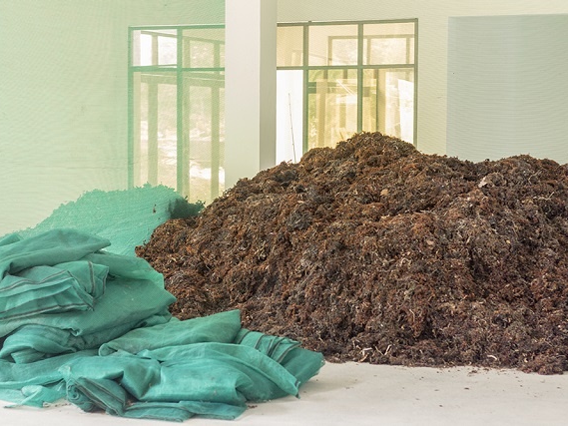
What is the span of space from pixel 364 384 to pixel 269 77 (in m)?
3.45

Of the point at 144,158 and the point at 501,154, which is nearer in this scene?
the point at 144,158

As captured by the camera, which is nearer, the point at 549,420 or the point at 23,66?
the point at 549,420

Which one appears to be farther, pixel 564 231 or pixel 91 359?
pixel 564 231

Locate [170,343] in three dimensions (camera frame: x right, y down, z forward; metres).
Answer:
(-0.41, 0.47, 3.04)

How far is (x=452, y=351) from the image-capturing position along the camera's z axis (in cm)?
340

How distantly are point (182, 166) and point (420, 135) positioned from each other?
5.23 metres

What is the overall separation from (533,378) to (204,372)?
1.26m

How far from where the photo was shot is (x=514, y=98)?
788 centimetres

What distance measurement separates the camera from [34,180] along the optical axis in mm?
4126

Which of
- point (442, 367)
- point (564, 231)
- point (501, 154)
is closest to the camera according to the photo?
point (442, 367)

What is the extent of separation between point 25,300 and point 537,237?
2.35 meters

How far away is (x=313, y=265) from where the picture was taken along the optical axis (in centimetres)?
390

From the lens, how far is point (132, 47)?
5.03 m

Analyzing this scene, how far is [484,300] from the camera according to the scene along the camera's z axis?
3.62 meters

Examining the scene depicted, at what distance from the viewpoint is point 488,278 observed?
380 centimetres

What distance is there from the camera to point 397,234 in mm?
3865

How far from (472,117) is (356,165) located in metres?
3.39

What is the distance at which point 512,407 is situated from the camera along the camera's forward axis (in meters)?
2.78

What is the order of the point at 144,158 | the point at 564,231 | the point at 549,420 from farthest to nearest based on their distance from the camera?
1. the point at 144,158
2. the point at 564,231
3. the point at 549,420

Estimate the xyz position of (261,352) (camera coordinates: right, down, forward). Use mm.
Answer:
(-80, 490, 2973)

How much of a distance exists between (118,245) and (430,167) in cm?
180

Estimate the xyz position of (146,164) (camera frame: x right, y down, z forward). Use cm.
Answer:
(-84, -30, 517)
